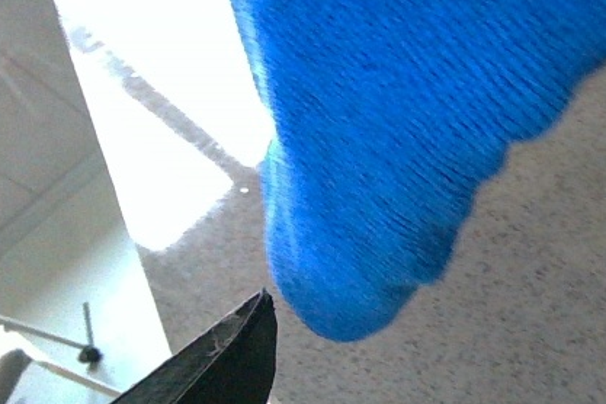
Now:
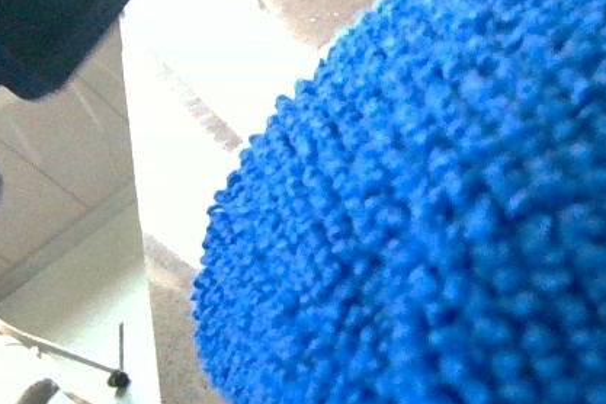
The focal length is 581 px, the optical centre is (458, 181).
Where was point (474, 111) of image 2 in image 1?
out of view
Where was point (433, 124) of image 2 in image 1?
out of view
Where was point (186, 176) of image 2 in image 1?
[145, 116]
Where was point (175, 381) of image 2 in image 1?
[161, 275]
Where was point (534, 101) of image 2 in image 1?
out of view
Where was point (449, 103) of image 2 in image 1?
out of view
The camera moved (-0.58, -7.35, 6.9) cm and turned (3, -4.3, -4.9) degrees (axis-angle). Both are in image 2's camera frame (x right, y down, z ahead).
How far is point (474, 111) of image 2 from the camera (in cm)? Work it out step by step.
In image 1: out of view, so can't triangulate
Estimated depth: about 7.3 cm
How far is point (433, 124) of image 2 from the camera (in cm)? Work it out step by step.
In image 1: out of view, so can't triangulate
Estimated depth: about 7.5 cm
